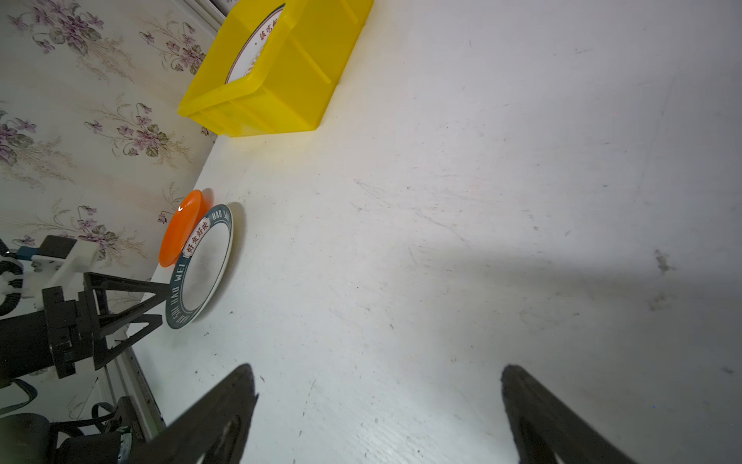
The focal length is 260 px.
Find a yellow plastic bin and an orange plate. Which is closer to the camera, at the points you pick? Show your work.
Yellow plastic bin: at (261, 99), depth ≈ 31.6 cm
Orange plate: at (191, 210), depth ≈ 51.5 cm
Comparison: 31.6 < 51.5
Closer to the camera: yellow plastic bin
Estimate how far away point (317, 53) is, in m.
0.325
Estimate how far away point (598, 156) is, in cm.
15.0
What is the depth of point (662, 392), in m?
0.108
